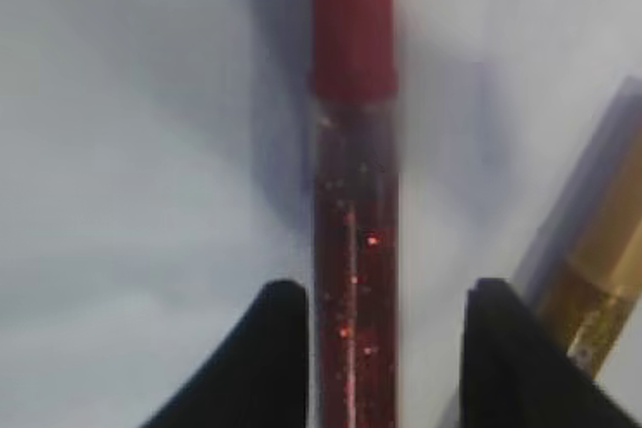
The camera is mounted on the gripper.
Say whether the red-capped colored glue pen at (354, 80) is less than 2 cm from the pincer tips. Return a boolean. Answer: False
The gold glue pen at (596, 287): left or right of the hand? Answer: Right.
The gold glue pen at (596, 287): still ahead of the fingertips after they advance 1 cm in the direction they face? Return a boolean. Answer: True
